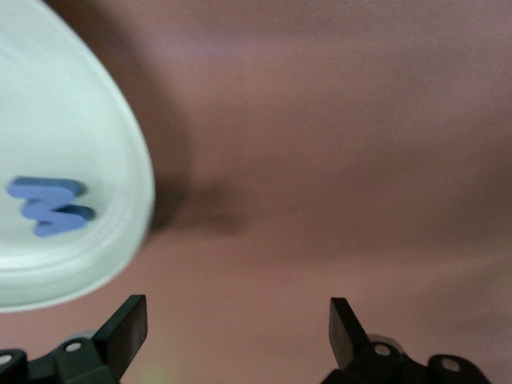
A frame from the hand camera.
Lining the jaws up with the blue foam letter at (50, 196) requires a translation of four inches to the left and two inches up.
